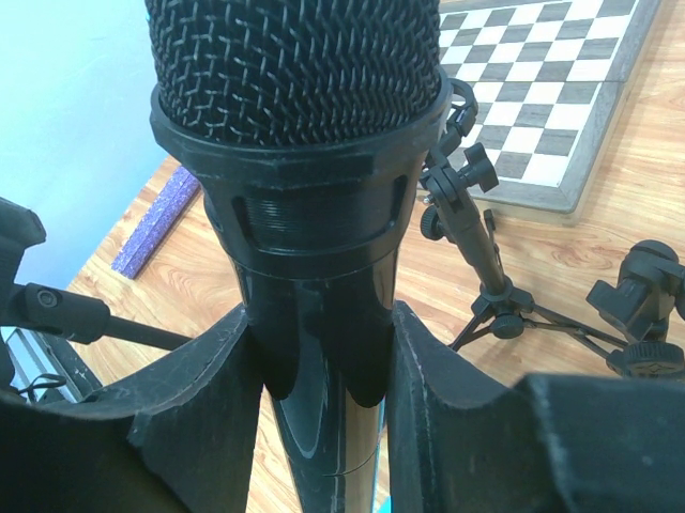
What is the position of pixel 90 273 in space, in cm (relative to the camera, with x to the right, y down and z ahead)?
(-41.5, 2.7, 74.9)

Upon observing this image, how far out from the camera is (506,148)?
0.441 meters

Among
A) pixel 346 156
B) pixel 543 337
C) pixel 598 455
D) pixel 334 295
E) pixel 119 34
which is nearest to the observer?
pixel 598 455

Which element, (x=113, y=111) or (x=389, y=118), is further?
(x=113, y=111)

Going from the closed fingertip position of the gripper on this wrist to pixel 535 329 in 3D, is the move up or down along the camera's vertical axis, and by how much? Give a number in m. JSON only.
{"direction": "down", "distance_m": 0.042}

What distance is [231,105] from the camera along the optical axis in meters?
0.066

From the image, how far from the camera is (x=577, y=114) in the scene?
1.378ft

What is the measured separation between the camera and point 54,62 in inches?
27.04

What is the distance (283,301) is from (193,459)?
3.3 centimetres

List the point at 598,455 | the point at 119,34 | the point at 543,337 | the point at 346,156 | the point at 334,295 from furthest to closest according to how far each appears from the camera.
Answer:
the point at 119,34
the point at 543,337
the point at 334,295
the point at 346,156
the point at 598,455

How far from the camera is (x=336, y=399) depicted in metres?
0.117

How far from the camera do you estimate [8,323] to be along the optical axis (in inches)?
7.93

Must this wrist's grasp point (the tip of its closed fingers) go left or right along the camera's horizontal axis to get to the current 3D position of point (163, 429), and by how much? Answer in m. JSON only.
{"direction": "left", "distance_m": 0.018}

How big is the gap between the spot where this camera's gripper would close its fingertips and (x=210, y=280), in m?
0.473

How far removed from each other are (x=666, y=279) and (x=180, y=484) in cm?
17.5

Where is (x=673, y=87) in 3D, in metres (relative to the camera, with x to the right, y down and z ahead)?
(0.302, -0.155, 0.417)

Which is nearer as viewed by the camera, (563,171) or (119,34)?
(563,171)

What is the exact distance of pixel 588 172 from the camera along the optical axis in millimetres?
389

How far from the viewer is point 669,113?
405 mm

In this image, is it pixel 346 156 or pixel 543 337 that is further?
pixel 543 337

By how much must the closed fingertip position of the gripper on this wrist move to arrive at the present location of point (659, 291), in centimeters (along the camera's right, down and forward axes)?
(12.5, -0.4, 2.1)

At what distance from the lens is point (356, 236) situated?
0.273ft

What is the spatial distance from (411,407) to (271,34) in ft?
0.187

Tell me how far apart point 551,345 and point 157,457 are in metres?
0.353

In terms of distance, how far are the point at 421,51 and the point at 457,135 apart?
0.674ft

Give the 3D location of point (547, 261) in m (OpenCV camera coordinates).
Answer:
(0.175, 0.004, 0.393)

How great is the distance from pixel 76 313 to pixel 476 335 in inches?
10.70
